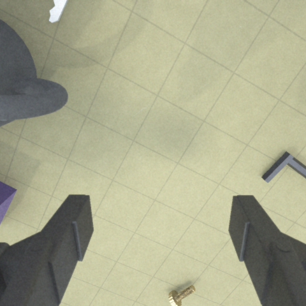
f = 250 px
What is the true 3D distance from the bolt at column 178, row 296 to pixel column 81, row 91? (Unit: cm)
Answer:
19.5 centimeters
Tell which is farther away: pixel column 214, row 26 or the bolt at column 178, row 296.
Answer:
the bolt at column 178, row 296
Check whether pixel column 52, row 203 lies at a greater depth than pixel column 181, row 300. Write 1 for yes and 0 for no.
Answer:
0
In this picture, how far from the camera is pixel column 163, row 64? (Unit: cm)
Answer:
16.3 centimeters
